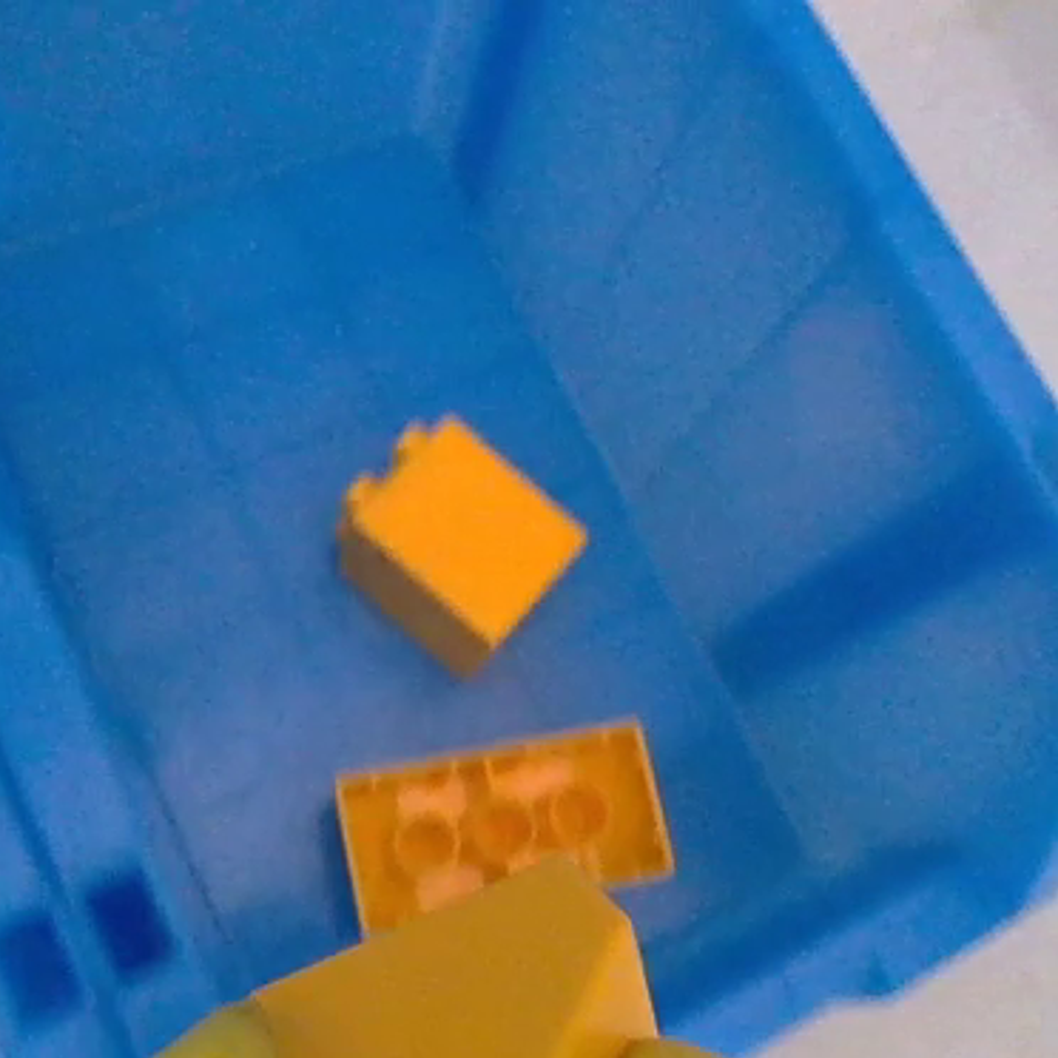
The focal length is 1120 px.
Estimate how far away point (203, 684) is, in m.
0.237
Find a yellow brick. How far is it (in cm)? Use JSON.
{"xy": [433, 826], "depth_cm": 22.1}
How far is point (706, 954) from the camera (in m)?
0.232
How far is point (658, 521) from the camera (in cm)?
25.4
